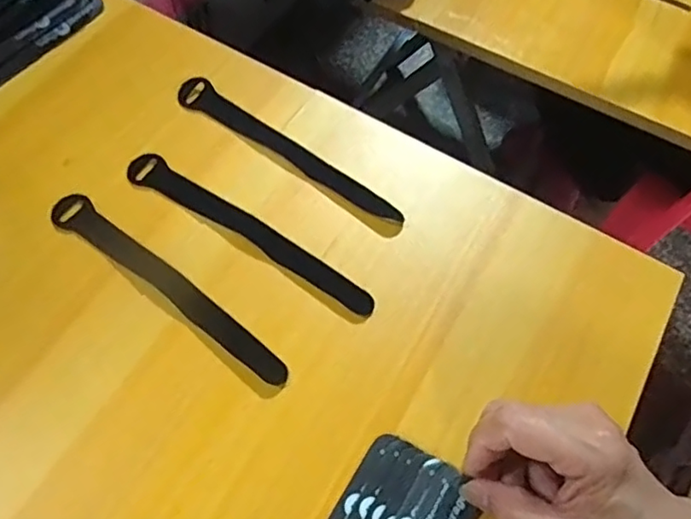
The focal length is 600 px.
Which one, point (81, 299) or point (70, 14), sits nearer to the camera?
point (81, 299)

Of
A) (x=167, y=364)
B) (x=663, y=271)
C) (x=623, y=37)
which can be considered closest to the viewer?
(x=167, y=364)

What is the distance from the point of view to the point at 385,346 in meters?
0.37

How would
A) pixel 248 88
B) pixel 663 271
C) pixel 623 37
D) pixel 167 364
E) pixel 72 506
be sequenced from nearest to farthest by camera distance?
pixel 72 506 < pixel 167 364 < pixel 663 271 < pixel 248 88 < pixel 623 37

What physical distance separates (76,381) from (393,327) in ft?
0.64

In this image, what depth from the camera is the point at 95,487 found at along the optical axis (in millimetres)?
330

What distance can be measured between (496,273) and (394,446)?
13.4cm

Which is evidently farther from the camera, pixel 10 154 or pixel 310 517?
pixel 10 154

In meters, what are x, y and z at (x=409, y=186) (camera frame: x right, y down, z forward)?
(0.046, -0.052, 0.429)

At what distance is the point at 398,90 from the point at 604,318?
0.93 m

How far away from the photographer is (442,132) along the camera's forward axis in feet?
3.92

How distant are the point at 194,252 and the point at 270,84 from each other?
0.15 meters

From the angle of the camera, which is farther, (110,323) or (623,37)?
(623,37)

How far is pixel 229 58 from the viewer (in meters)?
0.47

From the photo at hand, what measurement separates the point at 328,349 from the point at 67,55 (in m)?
0.32

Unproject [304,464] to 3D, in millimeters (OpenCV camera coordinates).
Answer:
(-23, 116, 339)

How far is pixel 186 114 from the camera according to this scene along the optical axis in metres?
0.45

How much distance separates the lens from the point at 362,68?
4.103 ft

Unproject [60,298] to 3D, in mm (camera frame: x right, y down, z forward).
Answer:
(-182, 25, 382)

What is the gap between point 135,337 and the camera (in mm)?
370

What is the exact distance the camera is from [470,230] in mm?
417

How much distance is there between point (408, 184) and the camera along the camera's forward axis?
429mm

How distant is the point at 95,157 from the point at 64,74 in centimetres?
8.4
